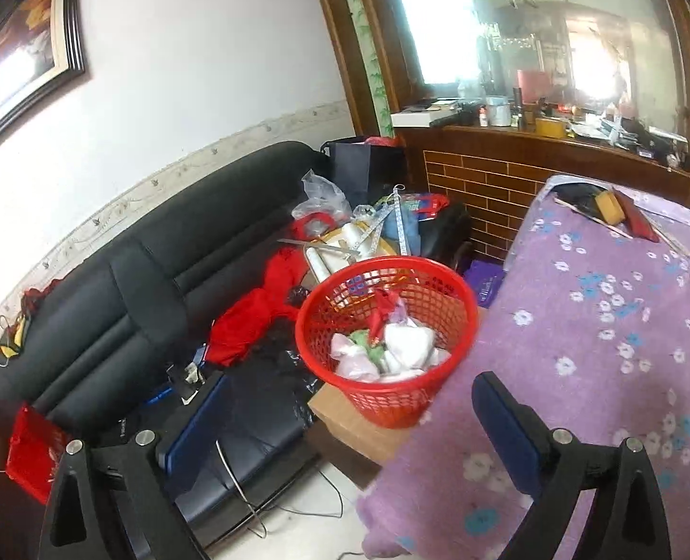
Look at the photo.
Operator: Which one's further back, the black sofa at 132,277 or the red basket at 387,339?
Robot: The black sofa
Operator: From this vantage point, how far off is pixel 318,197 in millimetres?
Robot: 1082 millimetres
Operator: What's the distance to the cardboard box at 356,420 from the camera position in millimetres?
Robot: 408 millimetres
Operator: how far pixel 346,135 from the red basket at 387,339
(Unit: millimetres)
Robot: 1536 millimetres
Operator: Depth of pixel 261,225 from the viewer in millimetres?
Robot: 1090 millimetres
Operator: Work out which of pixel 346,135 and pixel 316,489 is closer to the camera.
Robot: Pixel 316,489
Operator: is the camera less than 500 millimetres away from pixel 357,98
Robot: No
